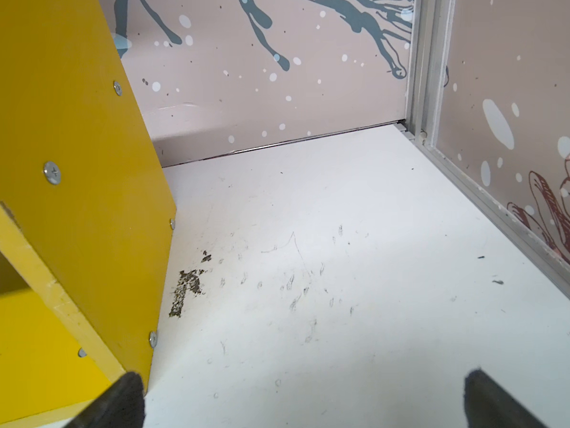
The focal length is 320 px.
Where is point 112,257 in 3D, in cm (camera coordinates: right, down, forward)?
(-10.5, 2.5, 20.6)

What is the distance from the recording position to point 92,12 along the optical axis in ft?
0.783

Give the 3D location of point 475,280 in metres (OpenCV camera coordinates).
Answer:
(0.150, 0.049, 0.246)

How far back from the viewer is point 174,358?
23.5 cm

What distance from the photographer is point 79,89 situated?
0.200m

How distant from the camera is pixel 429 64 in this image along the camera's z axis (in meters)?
0.434

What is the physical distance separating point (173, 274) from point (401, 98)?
40.3 centimetres

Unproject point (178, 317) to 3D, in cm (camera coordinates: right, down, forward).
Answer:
(-8.2, 7.5, 26.1)

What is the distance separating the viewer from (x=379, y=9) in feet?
1.369

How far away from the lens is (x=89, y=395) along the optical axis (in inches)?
8.37

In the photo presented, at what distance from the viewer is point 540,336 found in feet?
0.674

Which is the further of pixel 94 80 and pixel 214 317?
pixel 214 317

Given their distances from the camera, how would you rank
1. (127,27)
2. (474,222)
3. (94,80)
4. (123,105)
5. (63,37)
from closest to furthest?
(63,37) → (94,80) → (123,105) → (474,222) → (127,27)

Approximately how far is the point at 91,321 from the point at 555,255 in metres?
0.390

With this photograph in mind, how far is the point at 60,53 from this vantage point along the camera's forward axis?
18.6cm

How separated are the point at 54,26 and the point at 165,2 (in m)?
0.253

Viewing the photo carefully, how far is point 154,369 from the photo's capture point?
0.759 feet

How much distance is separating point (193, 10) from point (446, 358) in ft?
1.433

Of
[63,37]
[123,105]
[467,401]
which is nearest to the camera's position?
[467,401]

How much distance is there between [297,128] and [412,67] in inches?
7.39

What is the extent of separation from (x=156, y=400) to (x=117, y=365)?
3.9 centimetres

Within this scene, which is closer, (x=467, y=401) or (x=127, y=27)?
(x=467, y=401)

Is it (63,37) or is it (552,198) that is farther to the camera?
(552,198)
